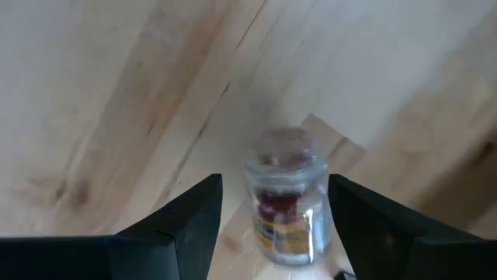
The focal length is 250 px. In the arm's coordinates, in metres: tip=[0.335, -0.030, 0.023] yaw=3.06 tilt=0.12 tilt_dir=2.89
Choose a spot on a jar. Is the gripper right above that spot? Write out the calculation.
Jar: at (299, 207)
Going straight down, the gripper lands at: (266, 155)
Error right in the image ~ 0.011 m
Error up in the image ~ -0.014 m
Image right, in the arm's axes = (cos(yaw), sin(yaw)) = (cos(3.06), sin(3.06)) = (-0.997, 0.082)
Image up, in the arm's axes = (-sin(yaw), cos(yaw)) = (-0.082, -0.997)
Move = error right * image right + error up * image up = 0.011 * (-0.997, 0.082) + (-0.014) * (-0.082, -0.997) = (-0.010, 0.015) m
Goal = tip + move = (0.335, -0.030) + (-0.010, 0.015) = (0.325, -0.015) m
Distance to move = sqrt((-0.010)**2 + 0.015**2) = 0.018 m
Lined up (within 0.02 m)? 0.018 < 0.02, so yes
